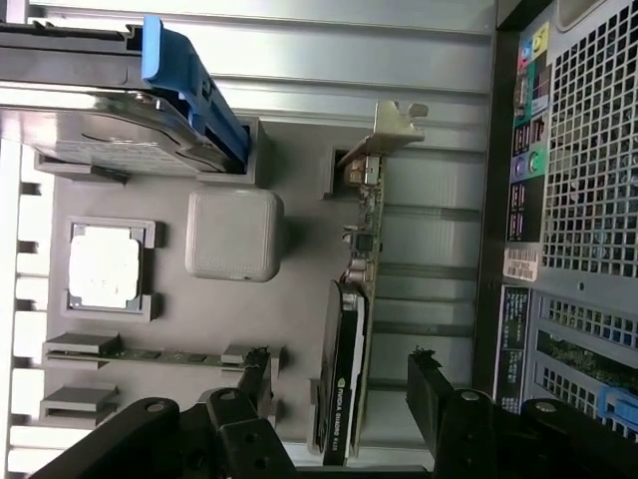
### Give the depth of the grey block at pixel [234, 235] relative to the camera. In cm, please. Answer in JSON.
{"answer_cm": 12.0}

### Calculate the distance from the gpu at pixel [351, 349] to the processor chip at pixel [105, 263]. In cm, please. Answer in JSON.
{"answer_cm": 16.4}

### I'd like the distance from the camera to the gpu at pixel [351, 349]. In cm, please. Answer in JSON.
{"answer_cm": 18.6}

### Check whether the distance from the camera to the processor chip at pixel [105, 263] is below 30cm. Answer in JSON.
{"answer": true}

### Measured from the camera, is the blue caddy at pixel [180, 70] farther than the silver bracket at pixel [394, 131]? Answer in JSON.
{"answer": false}

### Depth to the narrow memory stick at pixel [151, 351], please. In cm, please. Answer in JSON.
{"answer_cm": 25.4}

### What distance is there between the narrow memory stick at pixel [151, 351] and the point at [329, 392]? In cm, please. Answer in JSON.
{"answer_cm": 13.1}

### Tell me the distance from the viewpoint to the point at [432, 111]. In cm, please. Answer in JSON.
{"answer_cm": 26.4}

